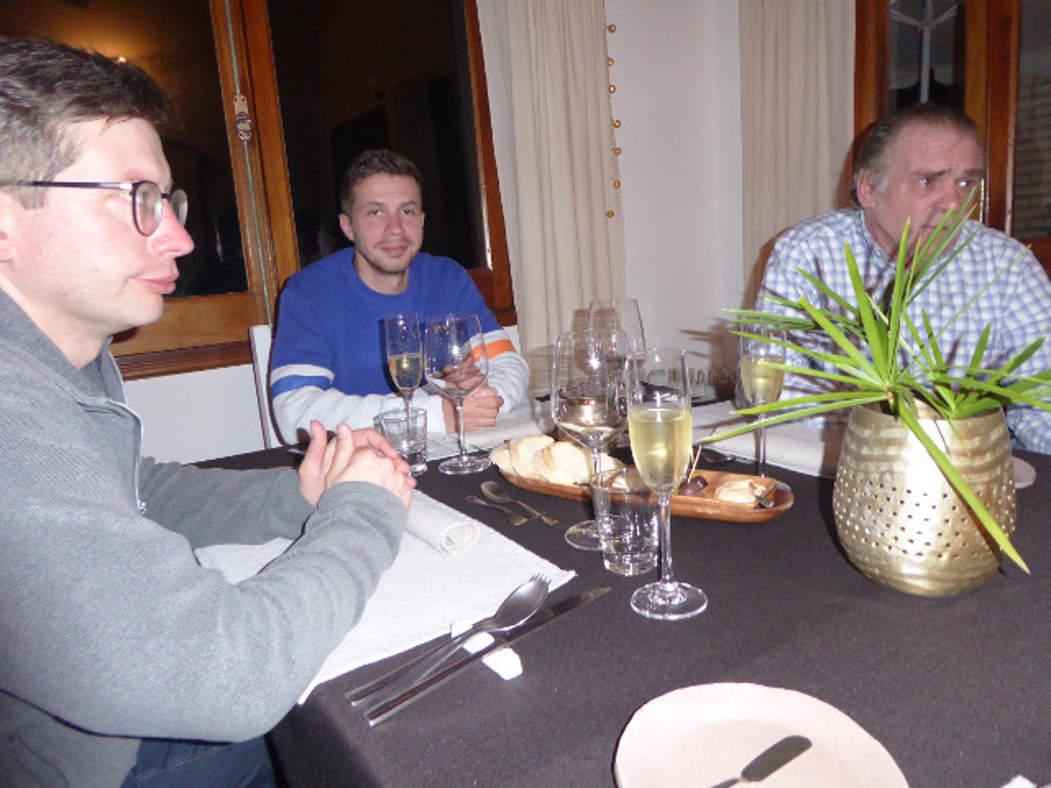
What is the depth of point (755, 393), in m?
0.858
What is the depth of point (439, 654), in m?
0.571
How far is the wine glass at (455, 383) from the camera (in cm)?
108.2
